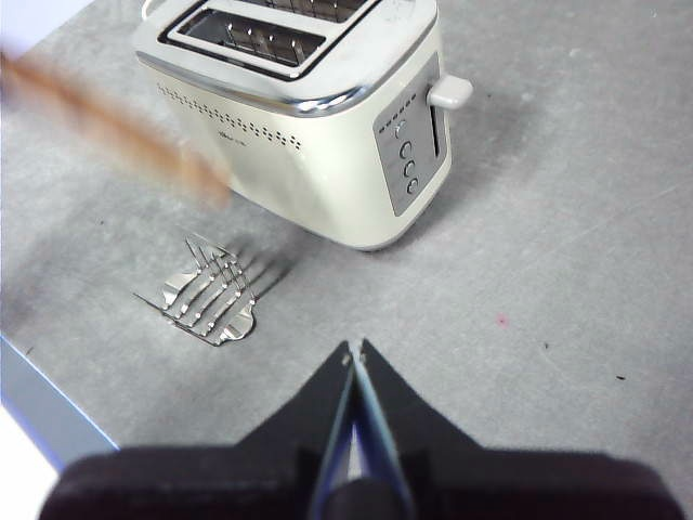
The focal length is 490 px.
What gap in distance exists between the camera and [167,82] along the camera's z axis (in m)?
0.40

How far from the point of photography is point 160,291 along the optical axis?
48.5 cm

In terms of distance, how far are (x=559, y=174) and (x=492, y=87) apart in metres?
0.15

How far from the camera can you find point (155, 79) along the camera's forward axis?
1.352 feet

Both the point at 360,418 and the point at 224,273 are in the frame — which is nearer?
the point at 360,418

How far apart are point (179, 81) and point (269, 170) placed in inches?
3.72

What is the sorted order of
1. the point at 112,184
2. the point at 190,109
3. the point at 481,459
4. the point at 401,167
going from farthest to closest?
the point at 112,184 → the point at 190,109 → the point at 401,167 → the point at 481,459

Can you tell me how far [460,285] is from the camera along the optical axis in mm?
415

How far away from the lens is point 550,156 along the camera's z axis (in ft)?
1.54

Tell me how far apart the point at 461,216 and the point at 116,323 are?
34.7 centimetres

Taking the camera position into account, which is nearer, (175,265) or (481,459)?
(481,459)

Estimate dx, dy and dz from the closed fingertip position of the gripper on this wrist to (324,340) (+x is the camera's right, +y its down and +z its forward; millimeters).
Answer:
(-27, 41, 293)

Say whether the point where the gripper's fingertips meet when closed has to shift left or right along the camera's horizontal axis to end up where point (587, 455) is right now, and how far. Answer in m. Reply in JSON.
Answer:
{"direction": "right", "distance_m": 0.027}

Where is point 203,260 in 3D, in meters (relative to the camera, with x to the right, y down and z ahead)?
(-0.154, 0.002, 0.495)

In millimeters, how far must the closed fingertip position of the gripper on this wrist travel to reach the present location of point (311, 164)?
253

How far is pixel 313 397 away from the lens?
9.6cm

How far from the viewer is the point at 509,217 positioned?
0.44m

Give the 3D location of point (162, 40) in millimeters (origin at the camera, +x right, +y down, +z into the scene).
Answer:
(-154, -174, 393)

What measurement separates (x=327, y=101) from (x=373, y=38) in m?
0.06

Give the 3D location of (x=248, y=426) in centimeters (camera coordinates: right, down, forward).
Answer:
(-8.5, 13.4, 39.0)

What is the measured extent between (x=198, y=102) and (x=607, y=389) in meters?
0.37

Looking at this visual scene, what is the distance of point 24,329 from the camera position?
497 mm

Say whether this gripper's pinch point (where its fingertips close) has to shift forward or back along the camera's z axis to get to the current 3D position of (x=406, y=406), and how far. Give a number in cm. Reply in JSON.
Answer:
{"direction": "back", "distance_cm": 3.0}

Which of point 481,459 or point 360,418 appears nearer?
point 481,459

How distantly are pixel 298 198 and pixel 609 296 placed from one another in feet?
0.86

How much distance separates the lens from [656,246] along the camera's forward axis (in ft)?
1.30

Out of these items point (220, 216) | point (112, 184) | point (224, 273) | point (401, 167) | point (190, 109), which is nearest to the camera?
point (401, 167)
